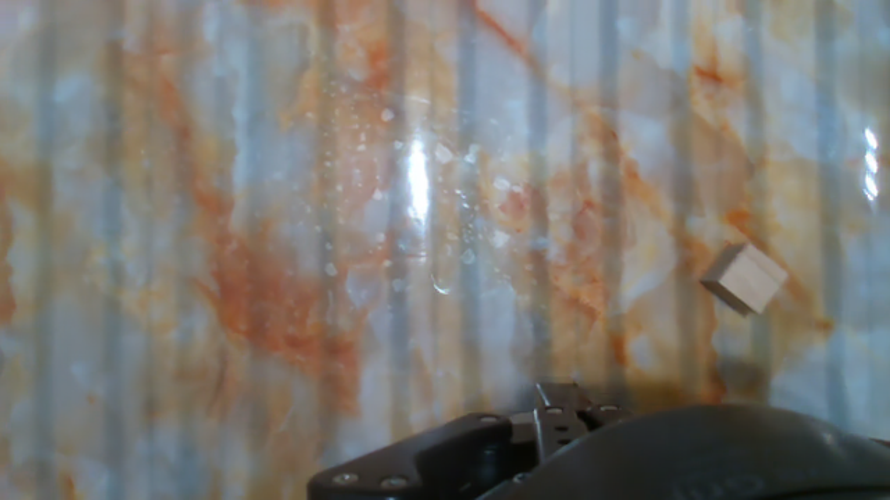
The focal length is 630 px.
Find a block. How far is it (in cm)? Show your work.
Pixel: (743, 278)
Endpoints: (718, 258), (771, 298)
Size in the image = sqrt((771 - 718)^2 + (298 - 258)^2) = 66 px
Actual size ≈ 3.7 cm
Depth = focal length * actual size / size in the image = 630 * 3.7 / 66 = 35.3 cm
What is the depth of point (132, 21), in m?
0.410
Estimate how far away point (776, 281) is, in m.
0.363
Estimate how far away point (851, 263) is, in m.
0.393
